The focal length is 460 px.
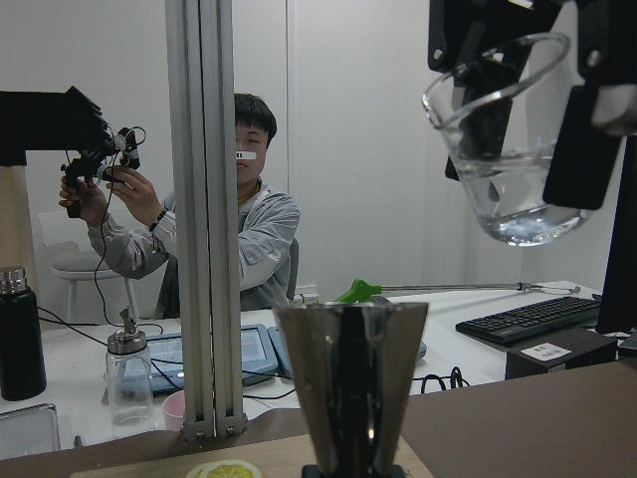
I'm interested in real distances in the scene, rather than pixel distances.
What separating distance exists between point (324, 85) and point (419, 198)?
849mm

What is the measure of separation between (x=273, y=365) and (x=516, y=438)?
45.4 centimetres

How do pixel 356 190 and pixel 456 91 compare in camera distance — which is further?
pixel 356 190

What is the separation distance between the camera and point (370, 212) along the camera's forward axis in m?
2.65

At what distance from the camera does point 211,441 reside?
19.73 inches

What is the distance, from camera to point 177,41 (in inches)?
17.49

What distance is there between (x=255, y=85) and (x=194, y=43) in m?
2.00

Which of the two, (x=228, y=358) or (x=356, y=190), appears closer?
(x=228, y=358)

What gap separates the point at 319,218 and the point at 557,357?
5.997 ft

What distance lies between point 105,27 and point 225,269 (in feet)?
6.85

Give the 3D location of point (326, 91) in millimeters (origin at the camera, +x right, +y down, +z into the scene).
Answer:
(42, -798, 2455)

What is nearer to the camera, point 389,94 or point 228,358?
point 228,358

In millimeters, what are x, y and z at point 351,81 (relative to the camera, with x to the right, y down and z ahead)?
(176, -862, 2487)

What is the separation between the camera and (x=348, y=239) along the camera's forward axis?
2634 mm

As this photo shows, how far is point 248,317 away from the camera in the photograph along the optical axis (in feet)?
3.89

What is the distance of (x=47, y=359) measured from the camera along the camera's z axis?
3.163 ft

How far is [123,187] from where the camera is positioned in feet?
3.39

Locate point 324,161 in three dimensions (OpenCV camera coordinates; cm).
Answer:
(3.2, -43.4, 251.7)

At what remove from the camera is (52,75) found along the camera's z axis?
2064mm

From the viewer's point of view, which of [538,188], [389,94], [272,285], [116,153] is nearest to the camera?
[538,188]

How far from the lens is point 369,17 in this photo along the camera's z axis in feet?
8.07

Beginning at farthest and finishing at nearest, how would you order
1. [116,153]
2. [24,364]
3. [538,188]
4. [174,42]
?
[116,153], [24,364], [174,42], [538,188]

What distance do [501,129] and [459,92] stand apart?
0.03 meters
